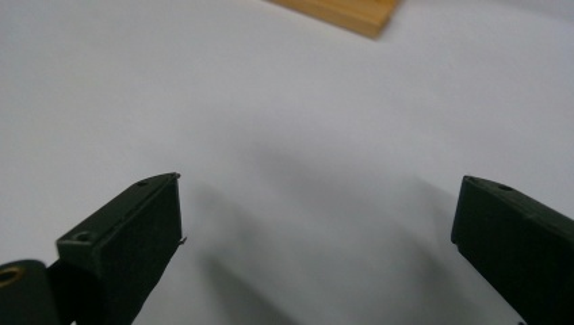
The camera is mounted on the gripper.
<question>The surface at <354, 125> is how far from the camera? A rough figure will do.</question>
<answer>I'd estimate 0.14 metres.</answer>
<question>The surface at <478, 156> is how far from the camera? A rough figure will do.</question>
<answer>I'd estimate 0.13 metres.</answer>
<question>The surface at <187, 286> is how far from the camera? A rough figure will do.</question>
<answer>I'd estimate 0.11 metres.</answer>
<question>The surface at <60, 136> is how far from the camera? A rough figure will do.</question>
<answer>I'd estimate 0.14 metres.</answer>
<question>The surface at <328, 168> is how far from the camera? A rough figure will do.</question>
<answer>I'd estimate 0.13 metres.</answer>
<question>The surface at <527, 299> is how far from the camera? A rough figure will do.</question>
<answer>I'd estimate 0.07 metres.</answer>
